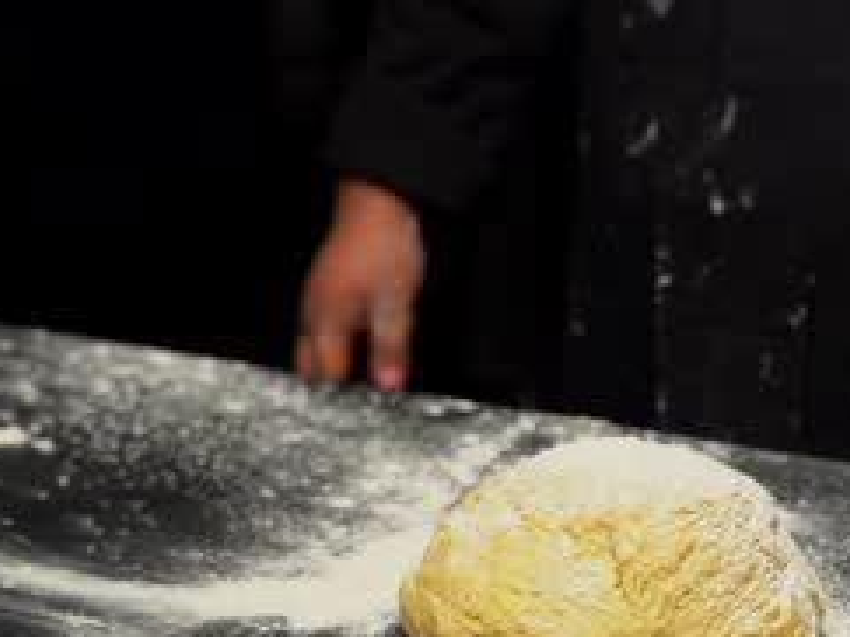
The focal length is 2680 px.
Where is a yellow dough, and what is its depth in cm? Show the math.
Position in the image: (617, 579)
Edges: (411, 579), (820, 586)
Span in the image = √((820 - 411)² + (586 - 579)²) = 409 px
Actual span ≈ 18.0 cm
Depth = focal length · actual span / span in the image = 2680 · 18.0 / 409 = 117.9 cm
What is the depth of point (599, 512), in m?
1.186
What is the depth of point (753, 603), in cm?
116.5
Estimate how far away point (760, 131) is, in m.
1.598
